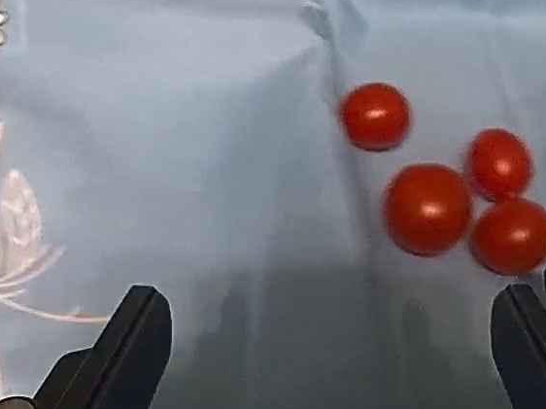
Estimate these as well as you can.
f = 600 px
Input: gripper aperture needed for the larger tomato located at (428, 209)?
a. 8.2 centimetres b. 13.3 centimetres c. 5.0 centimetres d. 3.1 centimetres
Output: d
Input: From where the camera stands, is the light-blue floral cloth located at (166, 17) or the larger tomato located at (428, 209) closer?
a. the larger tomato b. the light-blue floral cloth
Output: a
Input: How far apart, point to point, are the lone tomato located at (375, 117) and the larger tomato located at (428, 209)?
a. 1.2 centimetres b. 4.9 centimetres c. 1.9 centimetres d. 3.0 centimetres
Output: b
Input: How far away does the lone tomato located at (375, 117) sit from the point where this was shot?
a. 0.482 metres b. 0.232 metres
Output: b
